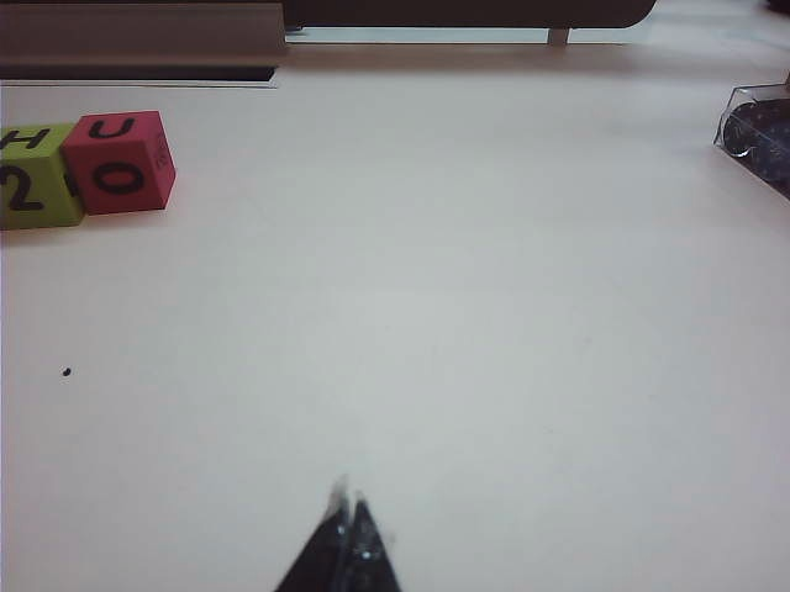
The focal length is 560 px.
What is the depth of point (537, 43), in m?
0.69
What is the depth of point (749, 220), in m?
0.37
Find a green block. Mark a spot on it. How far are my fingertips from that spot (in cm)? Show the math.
Where the fingertips would meet: at (349, 512), depth ≈ 9.6 cm
Green block: at (37, 179), depth ≈ 34.7 cm
Ahead = object depth - fingertip depth = 34.7 - 9.6 = 25.1 cm
Right of the fingertips ≈ -21.5 cm
Down from the fingertips ≈ -10.8 cm
Distance = √(ahead² + right² + down²) = √(25.1² + (-21.5)² + (-10.8)²) = 34.8 cm
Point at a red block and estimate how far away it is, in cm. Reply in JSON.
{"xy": [119, 162], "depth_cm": 36.1}
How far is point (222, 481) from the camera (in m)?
0.22
